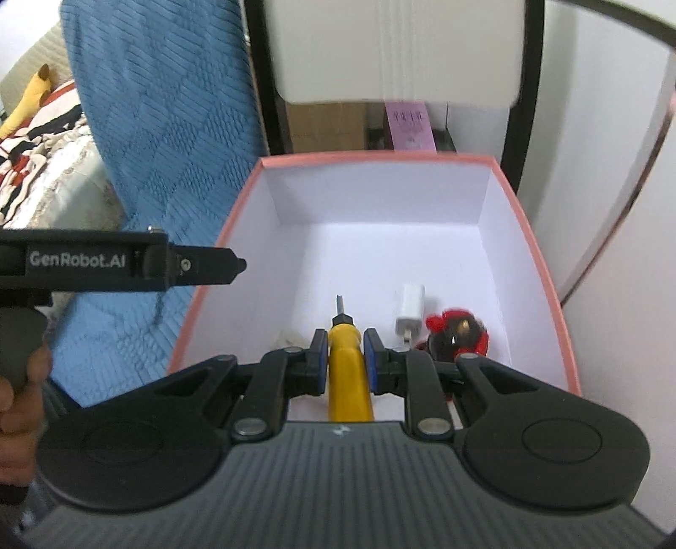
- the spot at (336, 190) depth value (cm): 41
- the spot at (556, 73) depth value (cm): 31
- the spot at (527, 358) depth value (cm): 25
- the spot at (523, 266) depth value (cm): 28
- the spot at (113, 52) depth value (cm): 30
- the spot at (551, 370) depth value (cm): 20
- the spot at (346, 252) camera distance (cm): 42
